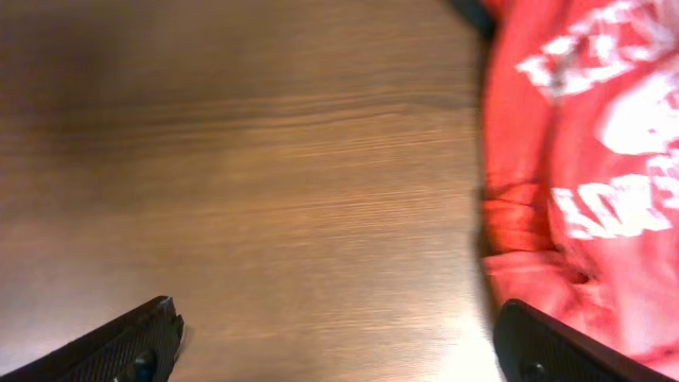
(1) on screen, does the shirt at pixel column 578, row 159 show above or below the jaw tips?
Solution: The shirt at pixel column 578, row 159 appears above the jaw tips in the camera image.
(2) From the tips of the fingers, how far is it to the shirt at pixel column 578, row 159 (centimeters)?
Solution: About 24.4 centimeters from the shirt at pixel column 578, row 159.
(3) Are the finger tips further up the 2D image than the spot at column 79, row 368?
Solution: Yes.
